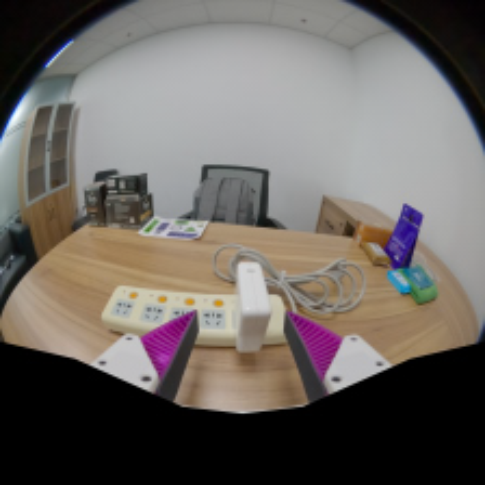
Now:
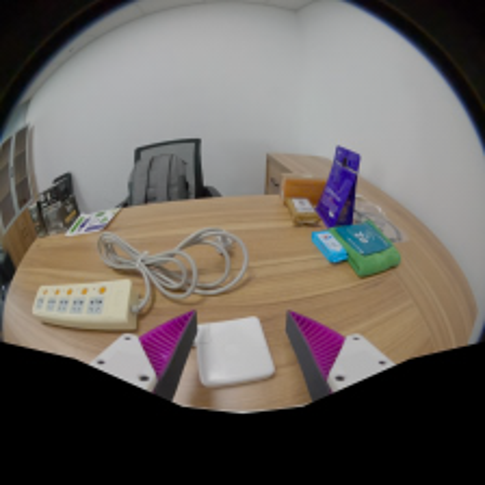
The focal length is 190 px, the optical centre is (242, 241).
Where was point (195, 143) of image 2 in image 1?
[264, 174]
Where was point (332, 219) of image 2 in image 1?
[397, 262]
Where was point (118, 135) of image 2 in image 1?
[177, 146]
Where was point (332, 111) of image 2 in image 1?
[381, 161]
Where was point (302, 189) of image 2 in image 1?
[374, 235]
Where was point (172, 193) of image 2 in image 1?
[240, 218]
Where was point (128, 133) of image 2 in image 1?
[188, 147]
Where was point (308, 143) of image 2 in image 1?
[355, 189]
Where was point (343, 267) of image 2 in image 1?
[408, 297]
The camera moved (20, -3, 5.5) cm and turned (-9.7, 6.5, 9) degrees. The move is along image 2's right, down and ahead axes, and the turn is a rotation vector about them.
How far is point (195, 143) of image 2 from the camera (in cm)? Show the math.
Match in image 1: (264, 174)
Lens distortion: too large to triangulate
Depth by eye ~ 95.8 cm
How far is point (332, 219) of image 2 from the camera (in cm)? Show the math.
Match in image 1: (397, 262)
Lens distortion: too large to triangulate
Depth by eye ~ 41.1 cm
